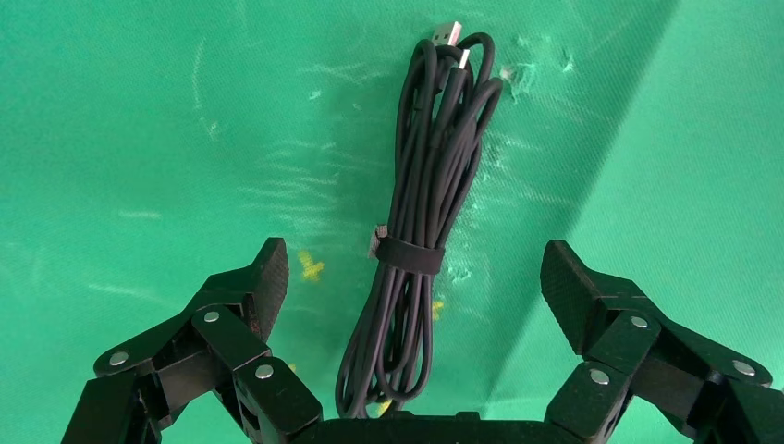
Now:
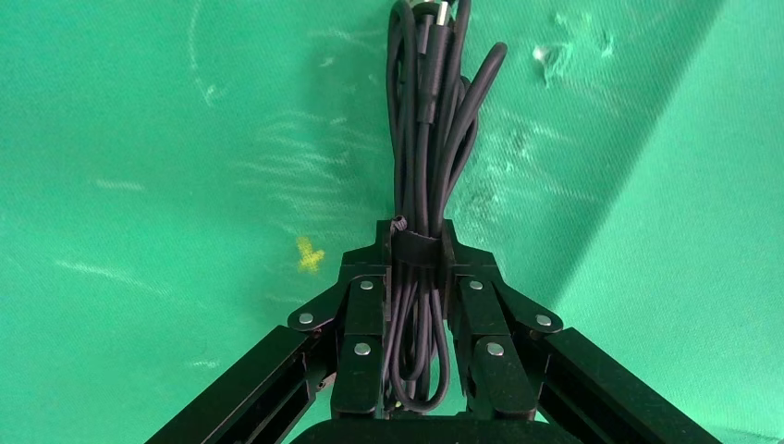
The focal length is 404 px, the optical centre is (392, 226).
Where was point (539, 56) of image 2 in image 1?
[506, 76]
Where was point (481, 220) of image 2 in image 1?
[463, 227]
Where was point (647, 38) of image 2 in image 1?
[604, 53]
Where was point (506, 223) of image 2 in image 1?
[486, 228]
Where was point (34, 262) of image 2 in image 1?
[70, 286]
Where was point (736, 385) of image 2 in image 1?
hidden
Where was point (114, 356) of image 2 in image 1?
hidden
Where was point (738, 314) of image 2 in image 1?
[711, 300]
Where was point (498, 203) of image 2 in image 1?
[478, 210]
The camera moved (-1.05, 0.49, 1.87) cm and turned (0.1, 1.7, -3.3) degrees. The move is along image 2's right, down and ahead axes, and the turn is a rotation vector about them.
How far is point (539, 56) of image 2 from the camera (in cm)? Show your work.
In image 1: (506, 76)
Lens distortion: small
Corrected for the turn = (506, 76) rotated by (-0.1, -1.7, 3.3) degrees = (501, 84)
Shift in x = 501 − 539 = -38 px
Pixels from centre = 501 − 392 = 109 px
Depth = (focal length × move right − pixels from centre × move ahead) / shift = (404 × (-1.05) − 109 × 1.87) / (-38) = (-424.2 − 203.83) / (-38) = -628.03 / (-38) = 16.5 cm
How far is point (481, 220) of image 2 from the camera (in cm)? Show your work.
In image 1: (463, 227)
Lens distortion: small
Corrected for the turn = (463, 227) rotated by (-0.1, -1.7, 3.3) degrees = (451, 231)
Shift in x = 451 − 481 = -30 px
Pixels from centre = 451 − 392 = 59 px
Depth = (focal length × move right − pixels from centre × move ahead) / shift = (404 × (-1.05) − 59 × 1.87) / (-30) = (-424.2 − 110.33) / (-30) = -534.53 / (-30) = 17.8 cm
